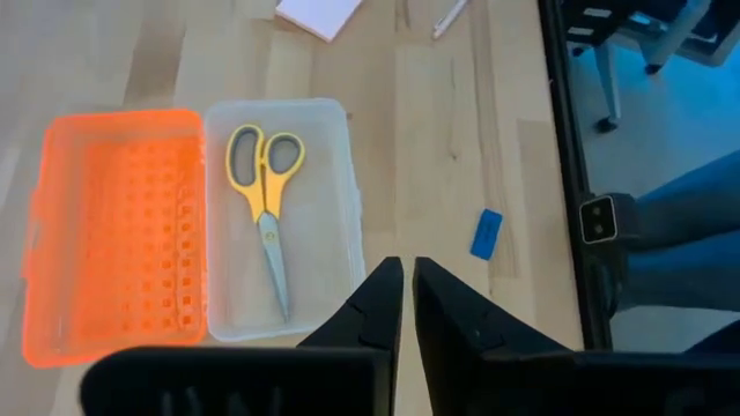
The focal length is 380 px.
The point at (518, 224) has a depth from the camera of 15.4 in.
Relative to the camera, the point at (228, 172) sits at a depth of 14.1 in.
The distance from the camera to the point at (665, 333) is 43.6 in.
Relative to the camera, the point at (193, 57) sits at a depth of 15.8 in.
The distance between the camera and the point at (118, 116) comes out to 13.7 in.
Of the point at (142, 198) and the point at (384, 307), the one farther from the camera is the point at (142, 198).
